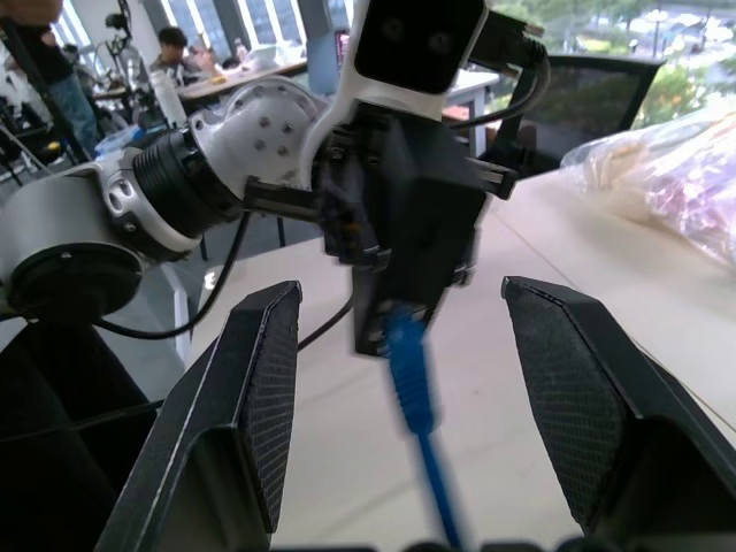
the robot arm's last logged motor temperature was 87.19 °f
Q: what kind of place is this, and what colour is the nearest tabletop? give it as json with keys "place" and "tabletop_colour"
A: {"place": "indoor workspace or lab", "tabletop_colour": "off-white"}
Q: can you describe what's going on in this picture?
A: a silver and black robot arm reaches over a pale table, with a blurry blue thing with a thin shaft near the end of it. two black gripper fingers frame the view from either side. behind them there's a busy room with people, desks and big windows, plus a clear plastic bag on the right.
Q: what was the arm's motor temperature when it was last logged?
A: it was last logged at 87.19 °f.
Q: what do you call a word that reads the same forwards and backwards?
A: a palindrome
Q: Depth to the point at column 704, row 112, please. In cm, please.
A: approximately 47.4 centimeters
Q: How far would I have to move to get from the point at column 229, row 202 to the point at column 405, row 351 in a straight line? In cm, please.
A: approximately 17.9 centimeters
Q: Work out how far the point at column 43, row 309 is from the point at column 688, row 428. In cm, please.
A: approximately 26.6 centimeters
